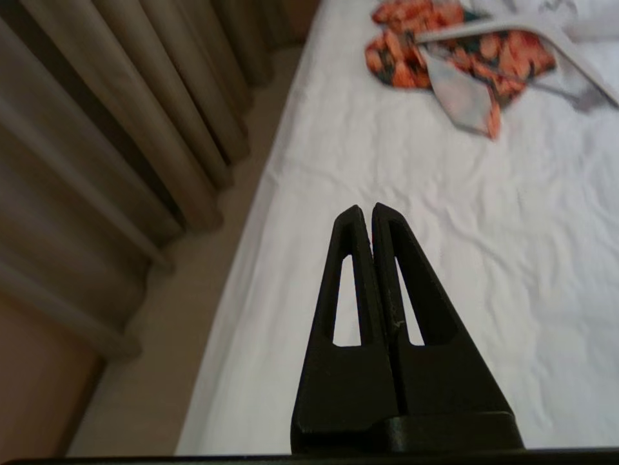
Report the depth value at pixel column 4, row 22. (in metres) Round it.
1.05

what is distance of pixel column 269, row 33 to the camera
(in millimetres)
1992

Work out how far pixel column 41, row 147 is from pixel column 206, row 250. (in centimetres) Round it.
62

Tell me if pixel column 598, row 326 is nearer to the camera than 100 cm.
yep

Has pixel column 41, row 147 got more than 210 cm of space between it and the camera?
nope

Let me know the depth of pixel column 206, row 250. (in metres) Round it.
1.58

